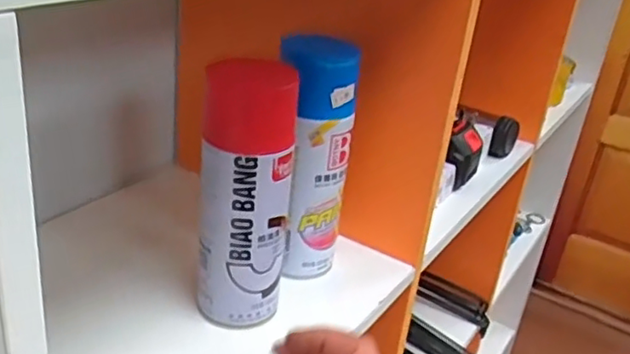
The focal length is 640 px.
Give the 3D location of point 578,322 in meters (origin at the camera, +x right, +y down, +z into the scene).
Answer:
(1.031, 0.568, 2.502)

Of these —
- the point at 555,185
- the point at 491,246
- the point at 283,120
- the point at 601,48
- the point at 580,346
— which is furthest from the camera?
the point at 580,346

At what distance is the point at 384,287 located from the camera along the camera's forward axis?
0.588 meters

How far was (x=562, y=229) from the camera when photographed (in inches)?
105.91

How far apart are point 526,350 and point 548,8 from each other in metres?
1.601

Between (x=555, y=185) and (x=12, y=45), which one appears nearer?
(x=12, y=45)

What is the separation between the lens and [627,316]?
2574mm

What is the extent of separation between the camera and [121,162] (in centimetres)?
67.4

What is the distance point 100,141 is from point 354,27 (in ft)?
0.943

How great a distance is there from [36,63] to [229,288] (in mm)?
295

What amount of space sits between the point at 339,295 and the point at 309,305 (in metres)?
0.029

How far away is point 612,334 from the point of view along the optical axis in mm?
2532

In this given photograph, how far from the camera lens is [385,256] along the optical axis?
0.599 m

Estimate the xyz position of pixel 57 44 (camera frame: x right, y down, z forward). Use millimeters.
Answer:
(-242, -124, 601)

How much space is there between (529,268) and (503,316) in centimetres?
13.4

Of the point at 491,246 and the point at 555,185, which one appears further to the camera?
the point at 555,185

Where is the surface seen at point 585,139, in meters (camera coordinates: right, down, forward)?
(1.036, -0.145, 2.450)

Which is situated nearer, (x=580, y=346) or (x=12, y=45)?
(x=12, y=45)

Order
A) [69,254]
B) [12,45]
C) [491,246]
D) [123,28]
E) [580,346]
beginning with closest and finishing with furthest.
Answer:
[12,45]
[69,254]
[123,28]
[491,246]
[580,346]

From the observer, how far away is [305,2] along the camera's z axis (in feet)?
1.926

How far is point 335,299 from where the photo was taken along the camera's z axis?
58.6 cm

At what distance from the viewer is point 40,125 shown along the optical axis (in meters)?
0.609

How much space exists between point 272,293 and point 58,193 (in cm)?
27.6
